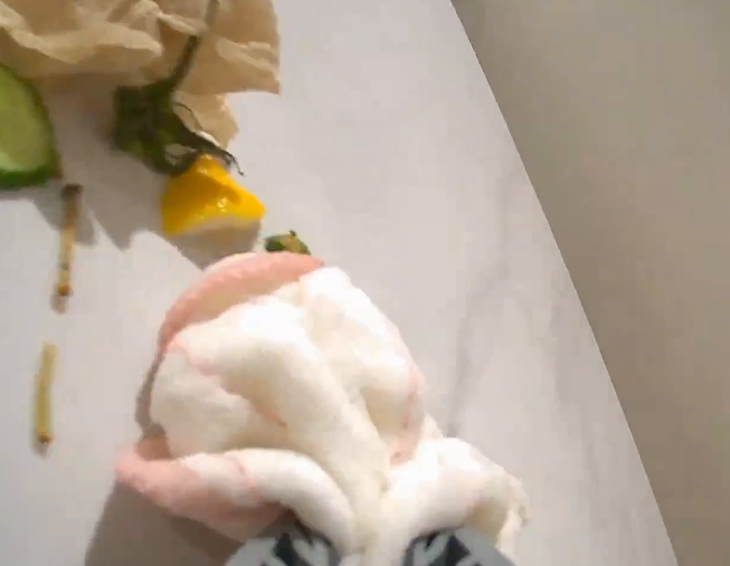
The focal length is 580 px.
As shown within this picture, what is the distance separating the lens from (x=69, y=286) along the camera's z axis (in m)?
0.12

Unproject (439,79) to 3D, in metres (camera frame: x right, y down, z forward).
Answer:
(0.066, -0.186, 0.531)

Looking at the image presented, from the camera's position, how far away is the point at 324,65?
0.29 meters

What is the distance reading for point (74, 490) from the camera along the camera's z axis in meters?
0.10

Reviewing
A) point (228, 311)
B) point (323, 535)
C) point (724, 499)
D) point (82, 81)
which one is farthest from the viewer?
point (724, 499)

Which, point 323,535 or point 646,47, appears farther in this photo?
point 646,47

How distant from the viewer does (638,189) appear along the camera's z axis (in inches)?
34.30

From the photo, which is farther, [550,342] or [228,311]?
[550,342]

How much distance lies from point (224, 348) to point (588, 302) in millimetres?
885

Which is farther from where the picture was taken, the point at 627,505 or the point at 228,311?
the point at 627,505

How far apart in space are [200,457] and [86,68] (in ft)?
0.28

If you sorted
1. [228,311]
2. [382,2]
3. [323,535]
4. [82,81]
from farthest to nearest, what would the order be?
[382,2]
[82,81]
[228,311]
[323,535]

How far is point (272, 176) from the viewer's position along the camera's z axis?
204 mm

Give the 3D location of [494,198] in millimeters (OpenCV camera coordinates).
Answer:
(116, -78, 525)

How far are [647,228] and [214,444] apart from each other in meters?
0.90

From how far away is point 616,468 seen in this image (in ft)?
1.71

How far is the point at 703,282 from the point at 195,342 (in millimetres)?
894

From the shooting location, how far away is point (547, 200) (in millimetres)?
941

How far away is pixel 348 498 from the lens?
0.306 ft

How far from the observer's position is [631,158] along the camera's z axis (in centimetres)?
87.8

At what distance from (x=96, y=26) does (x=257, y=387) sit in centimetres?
8.3

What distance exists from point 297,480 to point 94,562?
40mm

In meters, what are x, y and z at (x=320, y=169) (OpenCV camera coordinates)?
(-0.018, -0.047, 0.240)
